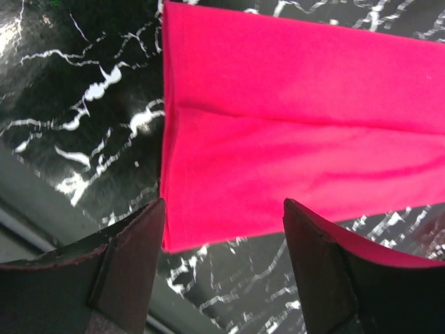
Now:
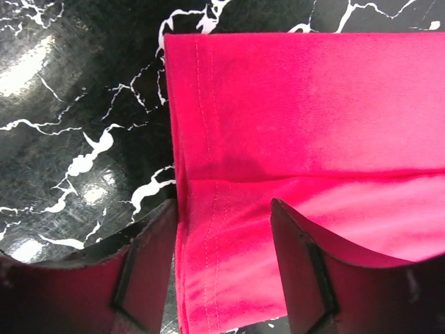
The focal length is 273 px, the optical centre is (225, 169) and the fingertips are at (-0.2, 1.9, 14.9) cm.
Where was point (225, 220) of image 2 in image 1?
[201, 143]
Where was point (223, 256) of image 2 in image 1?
[197, 173]
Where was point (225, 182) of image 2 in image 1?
[201, 113]
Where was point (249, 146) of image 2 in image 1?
[217, 88]
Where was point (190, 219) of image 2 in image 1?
[175, 139]
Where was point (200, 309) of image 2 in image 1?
[177, 221]
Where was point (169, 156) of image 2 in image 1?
[160, 92]
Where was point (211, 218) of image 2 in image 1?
[190, 139]
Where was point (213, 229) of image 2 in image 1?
[192, 150]
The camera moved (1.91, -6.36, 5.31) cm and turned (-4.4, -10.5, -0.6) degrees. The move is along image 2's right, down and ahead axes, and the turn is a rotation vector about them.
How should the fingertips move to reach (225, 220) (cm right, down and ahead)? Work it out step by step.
Same point in image 1: (201, 143)
Lens distortion: small
Without the rotation = (201, 143) rotated by (4.4, 10.5, 0.6) degrees = (252, 122)
Disparity in y = 122 - 220 = -98 px
Pixels from centre = 122 - 169 = -47 px
Depth = (focal length · move down - pixels from centre · move ahead) / disparity = (273 · (-6.36) - (-47) · 5.31) / (-98) = (-1736.28 - (-249.57)) / (-98) = -1486.71 / (-98) = 15.2 cm
Right of the camera = (x - centre x) · depth / focal length = (225 - 225) · 15.2 / 273 = 0.0 cm
Down from the camera = (y - centre y) · depth / focal length = (220 - 169) · 15.2 / 273 = 2.8 cm
From the fingertips = (right, down, depth) - fingertips = (0.0, 2.8, 15.2) - (-0.2, 1.9, 14.9) = (0.2, 0.9, 0.3) cm
Between the fingers? yes
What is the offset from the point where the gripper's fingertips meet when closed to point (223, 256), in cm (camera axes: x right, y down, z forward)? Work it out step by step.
Same point in image 1: (197, 173)
Lens distortion: small
Without the rotation = (197, 173) rotated by (4.4, 10.5, 0.6) degrees = (247, 152)
Disparity in y = 152 - 256 = -104 px
Pixels from centre = 152 - 169 = -17 px
Depth = (focal length · move down - pixels from centre · move ahead) / disparity = (273 · (-6.36) - (-17) · 5.31) / (-104) = (-1736.28 - (-90.27)) / (-104) = -1646.01 / (-104) = 15.8 cm
Right of the camera = (x - centre x) · depth / focal length = (223 - 225) · 15.8 / 273 = -0.1 cm
Down from the camera = (y - centre y) · depth / focal length = (256 - 169) · 15.8 / 273 = 5.0 cm
From the fingertips = (right, down, depth) - fingertips = (-0.1, 5.0, 15.8) - (-0.2, 1.9, 14.9) = (0.1, 3.1, 0.9) cm
Between the fingers? no
